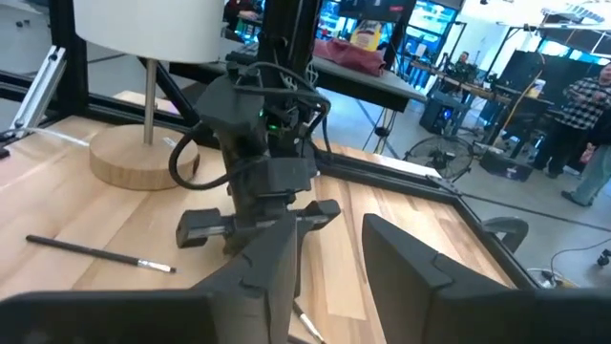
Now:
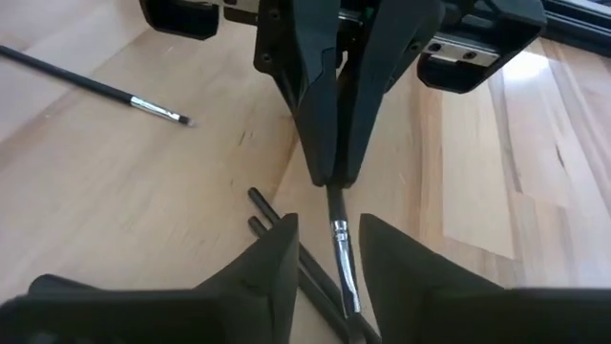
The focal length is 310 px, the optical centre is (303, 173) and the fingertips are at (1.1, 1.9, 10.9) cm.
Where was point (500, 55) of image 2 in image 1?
[329, 218]
